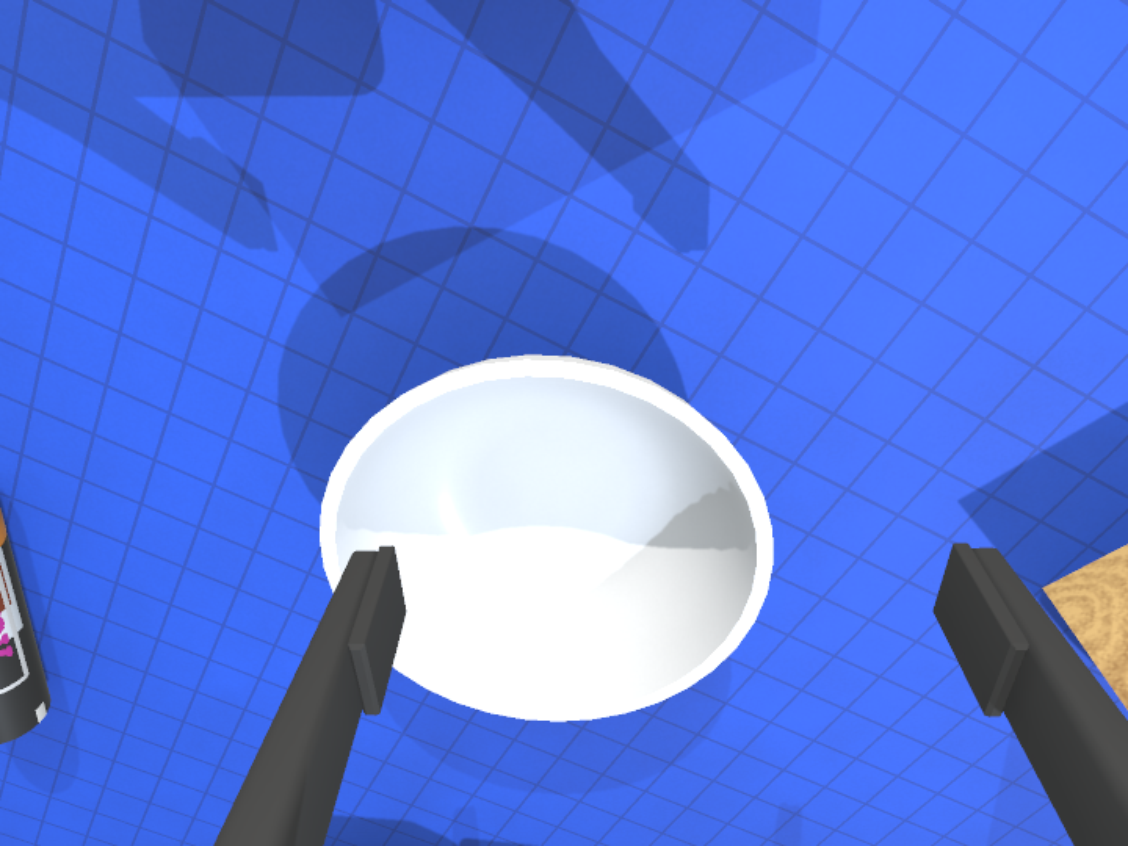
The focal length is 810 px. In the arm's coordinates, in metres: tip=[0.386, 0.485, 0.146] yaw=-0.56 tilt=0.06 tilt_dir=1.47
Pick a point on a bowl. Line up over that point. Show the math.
Bowl: pixel (553, 536)
Where the gripper would land: (652, 407)
Gap right in the image ≈ -0.020 m
Gap up in the image ≈ -0.037 m
Image right, in the arm's axes = (cos(yaw), sin(yaw)) = (cos(-0.56), sin(-0.56)) = (0.847, -0.531)
Image up, in the arm's axes = (-sin(yaw), cos(yaw)) = (0.531, 0.847)
Move = gap right · image right + gap up · image up = -0.020 · (0.847, -0.531) + (-0.037) · (0.531, 0.847) = (-0.037, -0.021) m
New position = tip + move = (0.386, 0.485) + (-0.037, -0.021) = (0.349, 0.464) m
Distance to move = √((-0.037)² + (-0.021)²) = 0.043 m
Lined up to begin with (within 0.02 m)? 0.043 ≥ 0.02, so no
